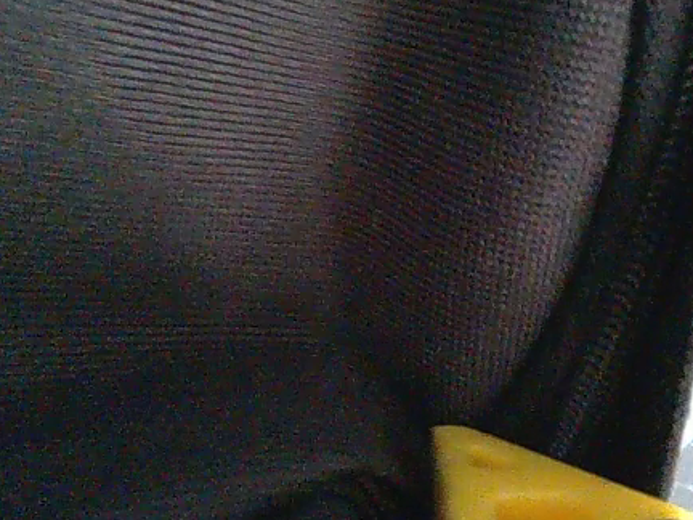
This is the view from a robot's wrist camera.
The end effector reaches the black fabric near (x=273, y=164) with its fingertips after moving 0.8 inches to the left, 1.3 inches up and 1.3 inches forward.
